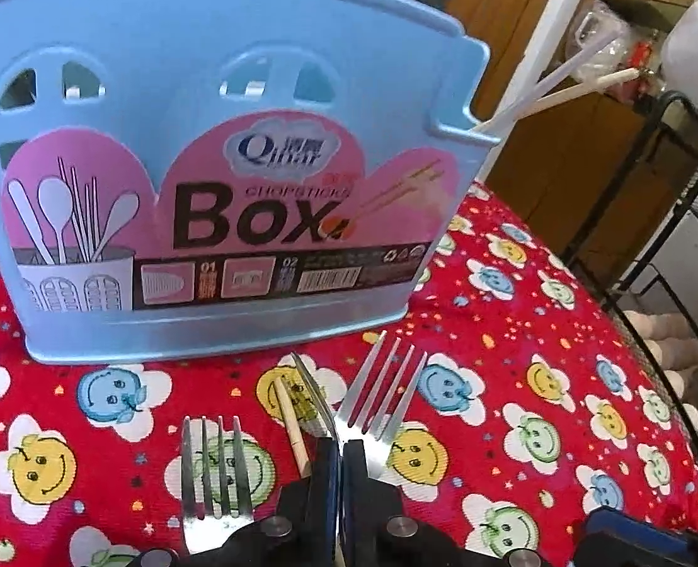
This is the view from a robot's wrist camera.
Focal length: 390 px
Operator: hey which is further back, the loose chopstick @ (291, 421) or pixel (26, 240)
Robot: The loose chopstick @ (291, 421) is deeper.
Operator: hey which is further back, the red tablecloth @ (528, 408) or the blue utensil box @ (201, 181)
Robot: The red tablecloth is deeper.
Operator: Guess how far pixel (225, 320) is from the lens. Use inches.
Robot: 5.8 inches.
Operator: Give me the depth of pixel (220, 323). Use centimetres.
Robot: Around 14.7 centimetres.
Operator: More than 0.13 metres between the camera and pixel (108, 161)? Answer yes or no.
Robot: no
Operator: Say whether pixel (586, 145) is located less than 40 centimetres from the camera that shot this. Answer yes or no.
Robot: no
